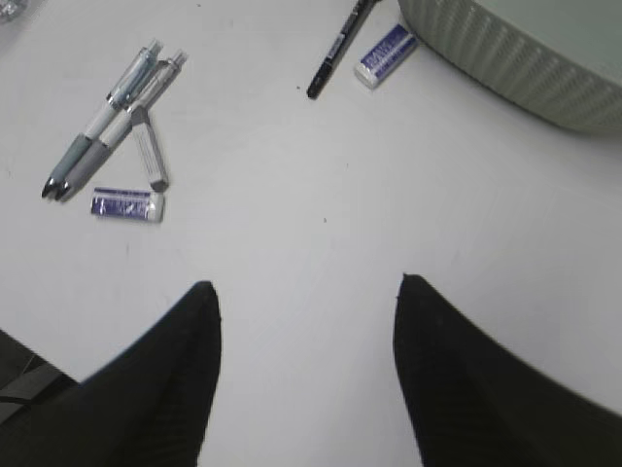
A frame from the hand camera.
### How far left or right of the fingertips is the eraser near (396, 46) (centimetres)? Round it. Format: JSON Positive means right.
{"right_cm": 7}

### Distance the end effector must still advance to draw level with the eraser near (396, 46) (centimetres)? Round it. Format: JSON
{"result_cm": 27}

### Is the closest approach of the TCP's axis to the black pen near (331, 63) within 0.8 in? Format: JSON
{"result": false}

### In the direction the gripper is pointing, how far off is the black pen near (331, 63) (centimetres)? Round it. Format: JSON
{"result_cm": 27}

